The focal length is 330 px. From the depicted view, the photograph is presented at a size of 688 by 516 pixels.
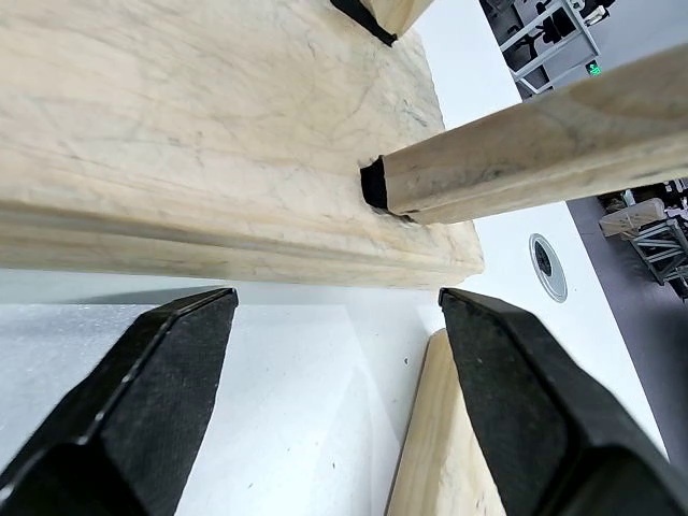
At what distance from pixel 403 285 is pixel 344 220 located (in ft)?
0.189

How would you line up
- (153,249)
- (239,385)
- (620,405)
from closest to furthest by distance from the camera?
(620,405)
(153,249)
(239,385)

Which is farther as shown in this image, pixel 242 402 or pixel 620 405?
pixel 242 402

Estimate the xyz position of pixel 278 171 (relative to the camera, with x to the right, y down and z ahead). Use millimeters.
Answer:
(-16, -28, 87)

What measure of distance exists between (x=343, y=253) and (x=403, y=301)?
0.203 ft

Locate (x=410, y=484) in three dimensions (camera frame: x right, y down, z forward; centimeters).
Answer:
(2.2, 6.6, 10.5)

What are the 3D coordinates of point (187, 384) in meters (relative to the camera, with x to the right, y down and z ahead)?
(-0.034, 0.023, 0.072)

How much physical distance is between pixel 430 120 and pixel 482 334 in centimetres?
11.9

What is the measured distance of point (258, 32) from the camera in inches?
3.90

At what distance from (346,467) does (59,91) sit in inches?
4.72

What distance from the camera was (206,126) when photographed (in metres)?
0.078

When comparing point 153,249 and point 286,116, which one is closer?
point 153,249

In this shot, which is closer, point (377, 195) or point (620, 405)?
point (620, 405)

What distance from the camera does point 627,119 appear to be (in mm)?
62

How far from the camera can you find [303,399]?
4.13 inches

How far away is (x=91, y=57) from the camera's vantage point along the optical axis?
0.217 feet

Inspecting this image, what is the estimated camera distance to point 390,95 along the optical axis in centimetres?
13.9

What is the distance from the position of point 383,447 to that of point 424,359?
42 mm

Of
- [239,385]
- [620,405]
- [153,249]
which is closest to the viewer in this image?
[620,405]

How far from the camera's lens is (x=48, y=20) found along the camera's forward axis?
63 mm

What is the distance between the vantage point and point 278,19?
107 mm

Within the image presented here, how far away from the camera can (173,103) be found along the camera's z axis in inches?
2.92

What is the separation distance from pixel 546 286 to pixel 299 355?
0.227 meters
